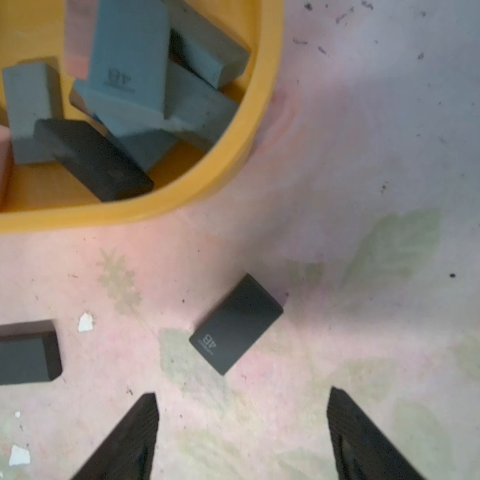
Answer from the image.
Query: How wide should I open the fingers to get around the dark grey eraser seen at x=247, y=312?
Result: 0.024 metres
Query: Can you estimate how long the dark grey eraser seen at x=247, y=312 is?
Result: 0.045 metres
